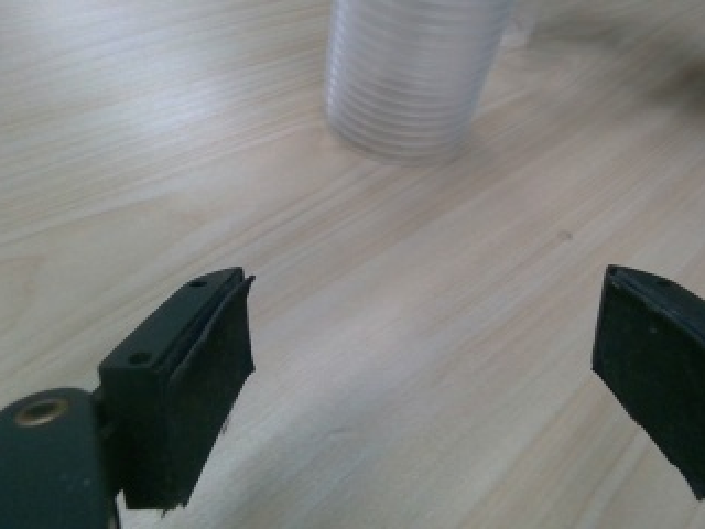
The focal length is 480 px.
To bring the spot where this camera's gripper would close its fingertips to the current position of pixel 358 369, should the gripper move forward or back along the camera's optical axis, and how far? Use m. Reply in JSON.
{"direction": "forward", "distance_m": 0.040}

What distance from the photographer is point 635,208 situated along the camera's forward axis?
0.713 feet

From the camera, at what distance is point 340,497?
130 millimetres

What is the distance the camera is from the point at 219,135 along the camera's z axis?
8.32 inches

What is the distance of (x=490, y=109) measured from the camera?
0.822 ft

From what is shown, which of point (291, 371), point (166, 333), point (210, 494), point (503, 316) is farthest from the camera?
point (503, 316)

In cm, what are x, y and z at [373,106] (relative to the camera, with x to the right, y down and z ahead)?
(0.9, -6.5, 19.7)

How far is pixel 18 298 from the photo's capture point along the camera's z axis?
0.507 ft

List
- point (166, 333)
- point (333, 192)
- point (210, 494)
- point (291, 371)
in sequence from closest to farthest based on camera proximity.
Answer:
point (166, 333) < point (210, 494) < point (291, 371) < point (333, 192)

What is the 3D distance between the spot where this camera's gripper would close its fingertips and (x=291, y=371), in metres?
0.056

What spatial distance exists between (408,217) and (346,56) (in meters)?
0.068

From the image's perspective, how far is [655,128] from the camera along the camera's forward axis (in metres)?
0.260

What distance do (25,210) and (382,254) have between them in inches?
5.08

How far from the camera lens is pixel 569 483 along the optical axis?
0.138 m

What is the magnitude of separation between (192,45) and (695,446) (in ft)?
0.873

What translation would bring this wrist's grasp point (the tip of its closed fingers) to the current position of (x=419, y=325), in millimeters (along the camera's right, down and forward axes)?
(9, 13, 53)

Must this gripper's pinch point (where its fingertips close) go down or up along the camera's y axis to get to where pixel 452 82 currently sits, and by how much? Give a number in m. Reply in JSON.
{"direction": "up", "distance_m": 0.079}

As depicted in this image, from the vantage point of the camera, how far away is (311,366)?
15.2 centimetres

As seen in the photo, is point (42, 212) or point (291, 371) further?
point (42, 212)

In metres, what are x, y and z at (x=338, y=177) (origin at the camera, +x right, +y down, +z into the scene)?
(-0.006, -0.037, 0.205)

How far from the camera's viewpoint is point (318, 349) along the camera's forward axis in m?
0.156

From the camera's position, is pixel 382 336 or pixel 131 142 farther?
pixel 131 142

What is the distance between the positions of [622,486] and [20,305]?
193mm

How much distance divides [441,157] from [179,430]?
17.7 cm

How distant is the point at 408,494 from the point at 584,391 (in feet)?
0.232

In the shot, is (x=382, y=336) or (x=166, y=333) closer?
(x=166, y=333)

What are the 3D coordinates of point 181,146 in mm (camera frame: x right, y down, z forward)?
(-71, -50, 204)
